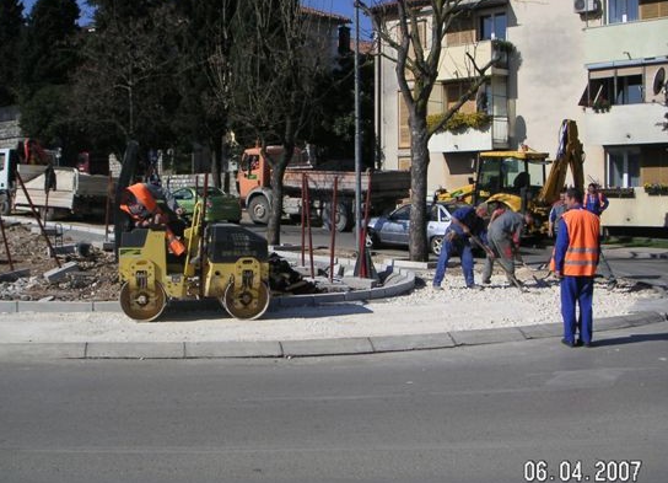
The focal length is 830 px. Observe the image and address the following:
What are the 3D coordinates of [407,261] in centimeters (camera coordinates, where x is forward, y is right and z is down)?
(1788, 156, 42)

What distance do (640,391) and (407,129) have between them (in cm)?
3086

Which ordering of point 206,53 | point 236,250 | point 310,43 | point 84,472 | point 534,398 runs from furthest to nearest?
point 206,53, point 310,43, point 236,250, point 534,398, point 84,472

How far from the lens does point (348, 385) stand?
8216 mm

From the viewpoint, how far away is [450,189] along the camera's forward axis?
36703mm

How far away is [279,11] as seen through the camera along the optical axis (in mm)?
23140

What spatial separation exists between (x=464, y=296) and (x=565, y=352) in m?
3.80

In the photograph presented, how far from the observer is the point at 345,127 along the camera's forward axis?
4044cm

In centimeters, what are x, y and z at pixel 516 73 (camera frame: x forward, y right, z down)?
(3471, 756, -698)

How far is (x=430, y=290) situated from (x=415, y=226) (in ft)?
12.7

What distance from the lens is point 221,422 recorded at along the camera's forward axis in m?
6.86

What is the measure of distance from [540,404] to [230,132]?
102 ft

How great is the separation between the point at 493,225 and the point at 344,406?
7837mm

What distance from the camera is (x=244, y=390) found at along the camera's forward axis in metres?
7.93

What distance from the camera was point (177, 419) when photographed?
6.88m

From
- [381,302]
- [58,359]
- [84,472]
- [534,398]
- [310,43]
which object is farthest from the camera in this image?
[310,43]

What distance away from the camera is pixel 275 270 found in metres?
12.9

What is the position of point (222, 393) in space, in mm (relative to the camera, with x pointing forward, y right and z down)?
(7766, -1036, 1418)

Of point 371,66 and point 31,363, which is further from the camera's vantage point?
point 371,66

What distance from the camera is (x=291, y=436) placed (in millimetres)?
6483

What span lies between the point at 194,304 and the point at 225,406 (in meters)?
4.54

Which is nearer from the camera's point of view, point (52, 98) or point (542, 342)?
point (542, 342)

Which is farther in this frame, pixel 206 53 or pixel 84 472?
pixel 206 53
